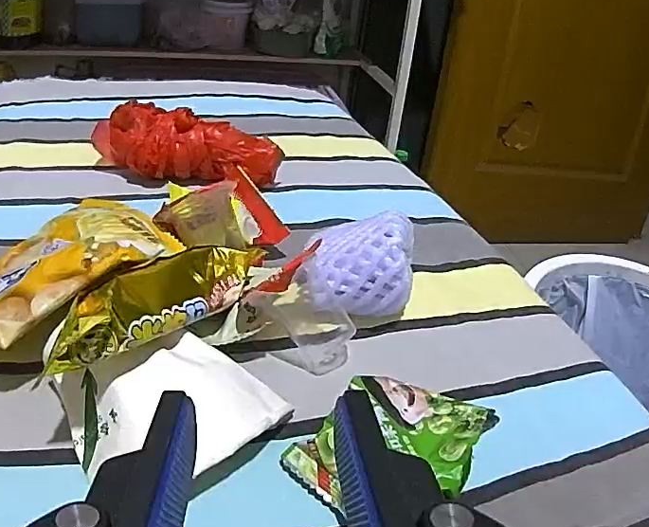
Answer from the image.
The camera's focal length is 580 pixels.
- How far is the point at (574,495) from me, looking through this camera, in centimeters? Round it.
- 21 centimeters
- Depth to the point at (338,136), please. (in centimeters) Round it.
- 52 centimeters
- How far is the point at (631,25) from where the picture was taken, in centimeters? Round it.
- 125 centimeters
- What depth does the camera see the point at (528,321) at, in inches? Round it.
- 12 inches
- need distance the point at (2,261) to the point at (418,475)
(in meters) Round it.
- 0.26 meters
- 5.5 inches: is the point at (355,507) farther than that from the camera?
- no
